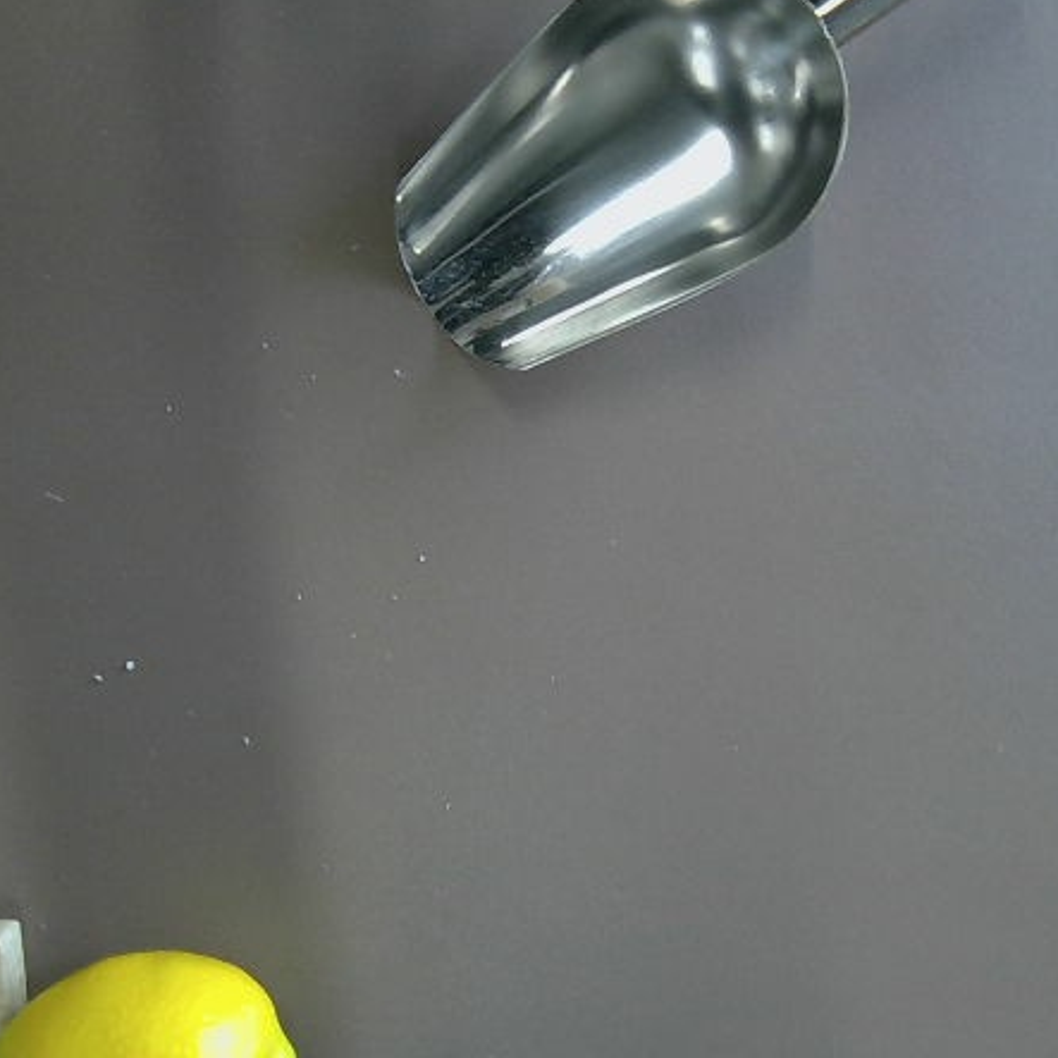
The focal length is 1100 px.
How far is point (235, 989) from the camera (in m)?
0.351
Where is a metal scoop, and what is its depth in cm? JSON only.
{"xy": [634, 151], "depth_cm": 34.3}
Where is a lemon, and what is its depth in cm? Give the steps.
Location: (144, 1009)
Edge pixels: (27, 1004), (273, 1004)
Size in the image = 273 - 27 = 246 px
True size ~ 7.4 cm
Depth = focal length * true size / size in the image = 1100 * 7.4 / 246 = 33.1 cm
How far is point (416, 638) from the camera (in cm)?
37.4
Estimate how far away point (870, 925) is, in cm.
39.7
